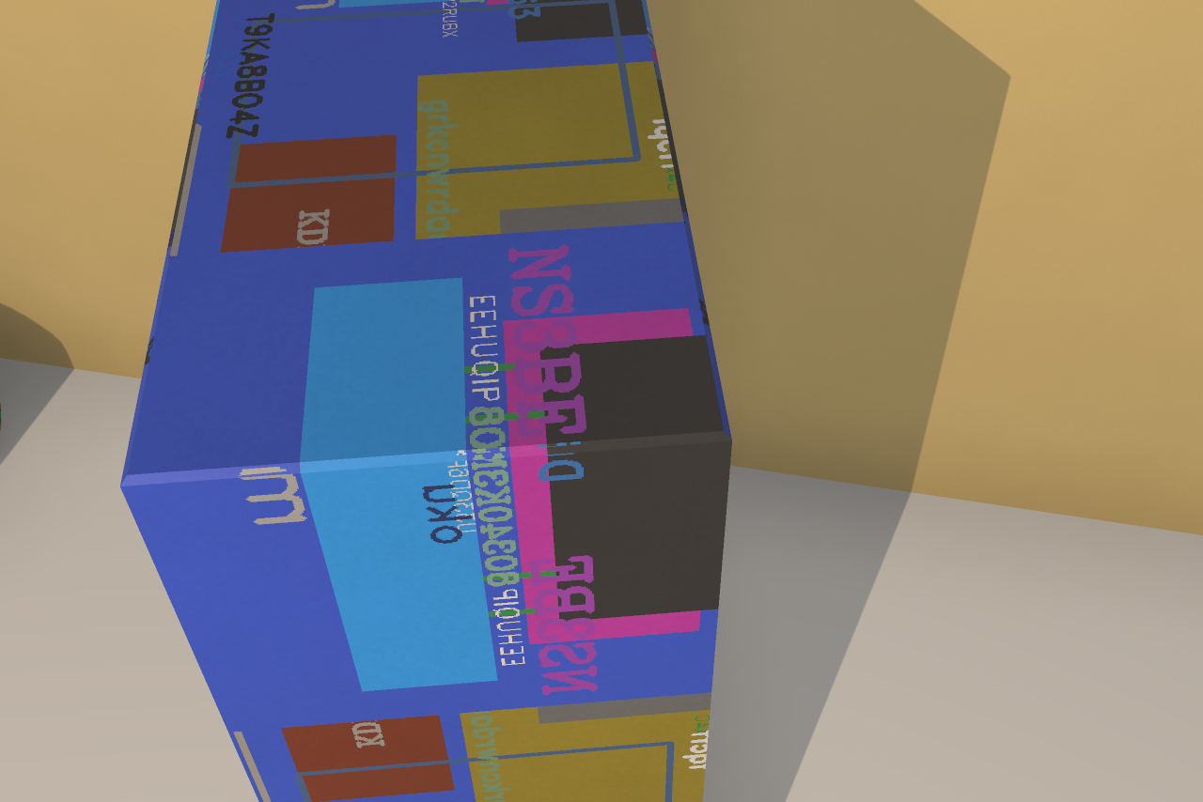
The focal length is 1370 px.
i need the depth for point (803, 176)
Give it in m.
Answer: 0.32 m
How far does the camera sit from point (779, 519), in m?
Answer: 0.39 m
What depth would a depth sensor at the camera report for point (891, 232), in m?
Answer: 0.33 m
